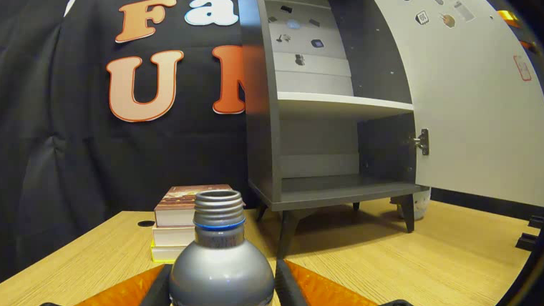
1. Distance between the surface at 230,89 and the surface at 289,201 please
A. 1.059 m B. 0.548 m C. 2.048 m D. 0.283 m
B
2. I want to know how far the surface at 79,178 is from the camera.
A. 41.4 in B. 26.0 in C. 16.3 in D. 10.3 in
B
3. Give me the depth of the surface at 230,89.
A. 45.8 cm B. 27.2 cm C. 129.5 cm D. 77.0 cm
D
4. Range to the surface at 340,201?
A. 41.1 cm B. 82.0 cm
A
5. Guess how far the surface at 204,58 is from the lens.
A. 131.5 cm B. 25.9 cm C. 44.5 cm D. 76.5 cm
D
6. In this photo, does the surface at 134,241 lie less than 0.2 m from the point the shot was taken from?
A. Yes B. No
B
